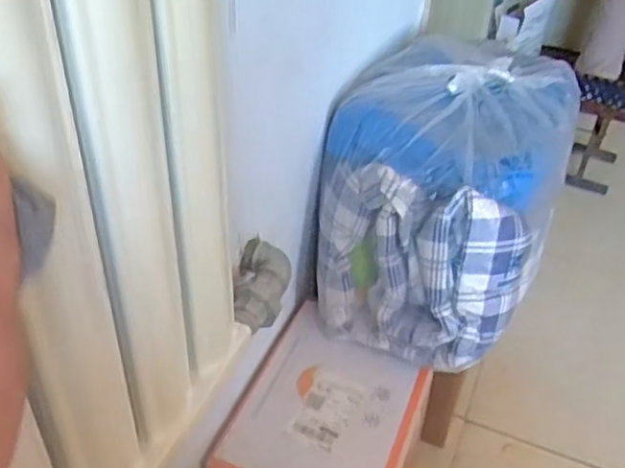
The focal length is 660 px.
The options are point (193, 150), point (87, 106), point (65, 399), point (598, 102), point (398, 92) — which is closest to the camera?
point (87, 106)

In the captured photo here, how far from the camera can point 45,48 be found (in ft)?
1.100

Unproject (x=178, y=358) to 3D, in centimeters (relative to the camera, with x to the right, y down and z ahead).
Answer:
(-12.1, 11.2, 59.6)

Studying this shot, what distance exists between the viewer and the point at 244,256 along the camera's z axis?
0.784 metres

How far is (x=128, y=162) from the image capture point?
43.1 centimetres

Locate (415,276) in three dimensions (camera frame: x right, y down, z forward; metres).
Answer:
(0.136, 0.056, 0.876)

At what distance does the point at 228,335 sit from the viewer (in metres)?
0.673

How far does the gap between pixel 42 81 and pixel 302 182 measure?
22.61 inches

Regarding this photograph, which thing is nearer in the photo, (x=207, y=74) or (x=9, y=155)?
(x=9, y=155)

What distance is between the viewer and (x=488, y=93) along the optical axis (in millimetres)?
958

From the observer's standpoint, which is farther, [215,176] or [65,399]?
[215,176]

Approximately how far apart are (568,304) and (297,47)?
3.862 feet

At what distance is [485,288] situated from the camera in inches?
33.70

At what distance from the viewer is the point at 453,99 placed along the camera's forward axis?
92.1cm

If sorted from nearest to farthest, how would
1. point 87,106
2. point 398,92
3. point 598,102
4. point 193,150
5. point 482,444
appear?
point 87,106, point 193,150, point 398,92, point 482,444, point 598,102

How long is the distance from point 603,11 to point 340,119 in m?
1.143

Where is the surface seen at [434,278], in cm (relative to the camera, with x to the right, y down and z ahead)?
(15.8, 5.8, 86.0)

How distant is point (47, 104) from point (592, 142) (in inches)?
62.01

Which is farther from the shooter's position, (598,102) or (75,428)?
(598,102)

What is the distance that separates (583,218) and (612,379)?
0.407m

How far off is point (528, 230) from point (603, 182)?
101.5 centimetres

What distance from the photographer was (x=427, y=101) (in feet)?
2.941

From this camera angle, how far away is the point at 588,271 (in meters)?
1.668
